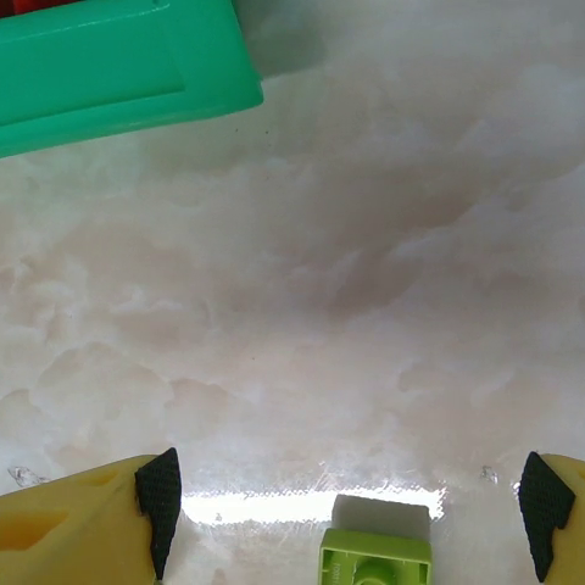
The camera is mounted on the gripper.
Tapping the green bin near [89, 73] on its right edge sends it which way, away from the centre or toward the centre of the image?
away from the centre
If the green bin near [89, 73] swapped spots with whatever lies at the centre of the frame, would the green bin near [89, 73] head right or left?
right
